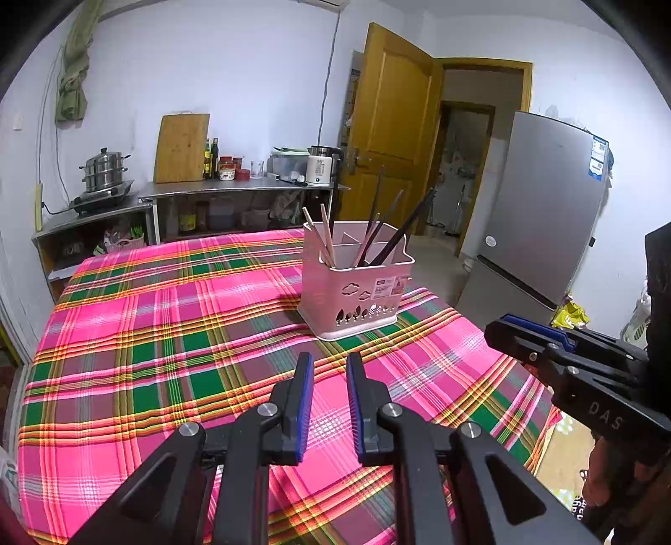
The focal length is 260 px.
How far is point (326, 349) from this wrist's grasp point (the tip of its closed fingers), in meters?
0.217

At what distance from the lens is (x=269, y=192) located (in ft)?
5.220

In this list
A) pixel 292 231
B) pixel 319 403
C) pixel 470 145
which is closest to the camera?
pixel 319 403

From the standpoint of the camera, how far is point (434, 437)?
0.222 ft

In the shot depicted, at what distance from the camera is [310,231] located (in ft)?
1.078

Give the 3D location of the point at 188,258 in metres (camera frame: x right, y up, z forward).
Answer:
(-0.322, 0.077, 0.509)

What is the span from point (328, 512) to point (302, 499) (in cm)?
2.6

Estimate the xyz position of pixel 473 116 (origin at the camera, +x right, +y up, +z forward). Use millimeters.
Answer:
(1862, 2345, 2431)

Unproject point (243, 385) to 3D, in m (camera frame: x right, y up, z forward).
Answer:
(-0.102, -0.106, 0.270)

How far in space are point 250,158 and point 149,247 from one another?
1236 mm

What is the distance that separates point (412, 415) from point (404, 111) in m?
2.006

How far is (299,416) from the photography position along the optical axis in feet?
0.254

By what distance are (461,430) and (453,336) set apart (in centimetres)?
38.0

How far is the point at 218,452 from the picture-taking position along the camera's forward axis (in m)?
0.061

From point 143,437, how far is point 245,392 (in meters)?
0.133

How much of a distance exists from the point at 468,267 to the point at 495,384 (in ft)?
8.829

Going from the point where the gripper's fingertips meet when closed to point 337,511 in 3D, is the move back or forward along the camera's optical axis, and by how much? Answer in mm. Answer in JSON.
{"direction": "forward", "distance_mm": 35}

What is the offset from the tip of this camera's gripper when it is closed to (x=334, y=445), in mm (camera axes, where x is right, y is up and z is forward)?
(3, -117, 95)

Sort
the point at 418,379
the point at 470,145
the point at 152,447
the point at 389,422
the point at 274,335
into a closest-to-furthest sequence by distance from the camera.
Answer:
the point at 389,422 < the point at 152,447 < the point at 418,379 < the point at 274,335 < the point at 470,145

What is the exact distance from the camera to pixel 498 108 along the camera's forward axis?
1.900 meters

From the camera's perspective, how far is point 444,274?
2.446 metres

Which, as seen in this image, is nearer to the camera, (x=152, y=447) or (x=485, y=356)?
(x=152, y=447)

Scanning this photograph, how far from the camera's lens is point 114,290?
36.0 centimetres

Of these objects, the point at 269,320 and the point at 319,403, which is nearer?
the point at 319,403

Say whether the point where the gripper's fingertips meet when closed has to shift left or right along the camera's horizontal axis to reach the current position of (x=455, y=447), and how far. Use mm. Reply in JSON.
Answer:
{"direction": "right", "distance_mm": 38}

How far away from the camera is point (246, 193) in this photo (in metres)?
1.529

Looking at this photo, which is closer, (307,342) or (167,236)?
(307,342)
